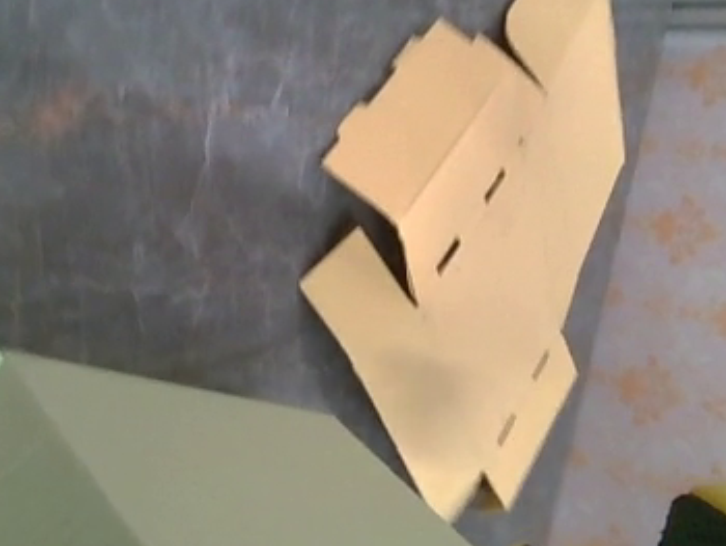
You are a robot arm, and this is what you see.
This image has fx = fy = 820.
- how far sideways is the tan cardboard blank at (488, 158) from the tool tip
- 9.4 centimetres to the right
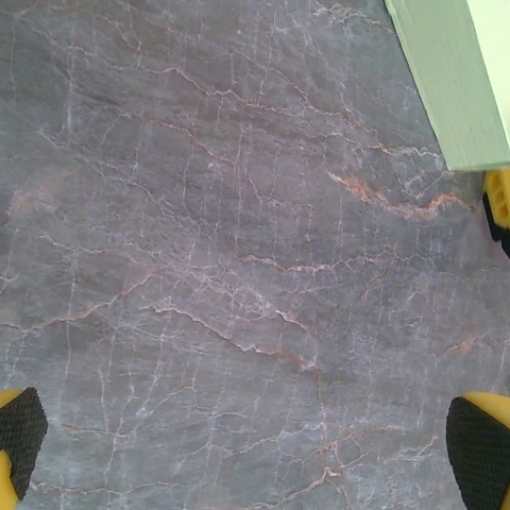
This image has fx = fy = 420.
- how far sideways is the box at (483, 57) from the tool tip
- 13.3 centimetres to the right
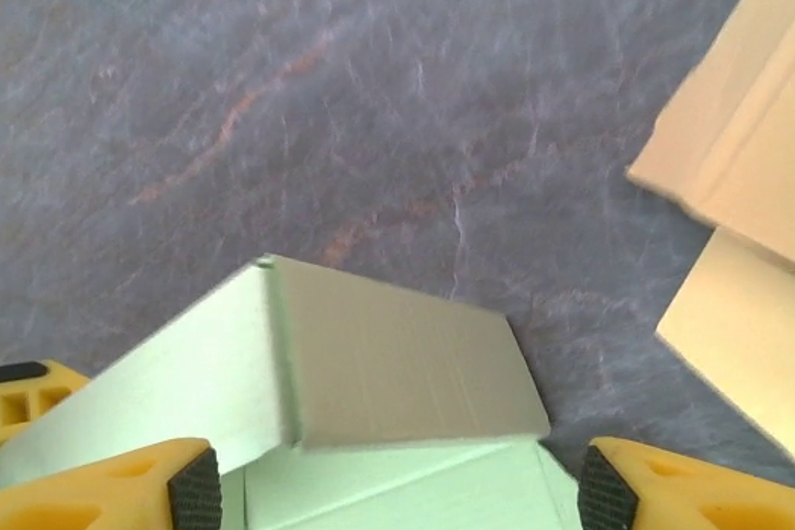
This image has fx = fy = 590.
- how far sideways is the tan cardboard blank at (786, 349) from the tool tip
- 8.9 centimetres to the right
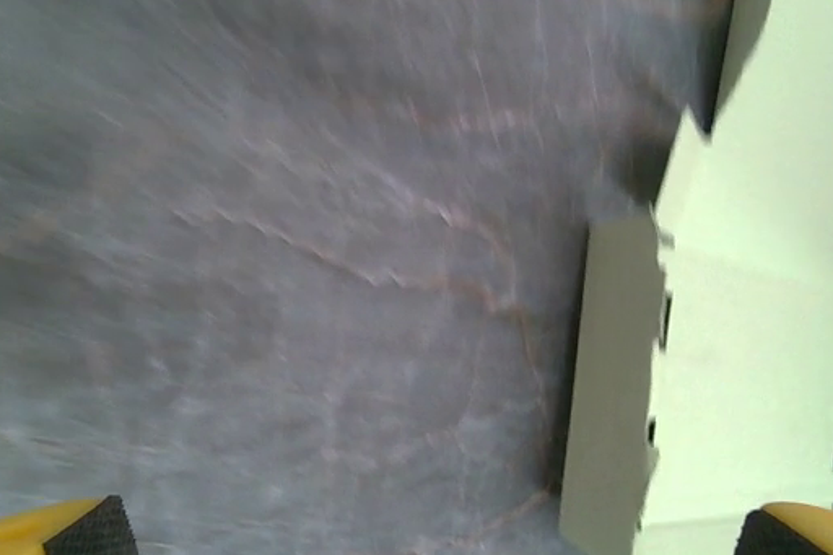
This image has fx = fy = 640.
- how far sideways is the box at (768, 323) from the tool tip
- 14.3 centimetres to the right
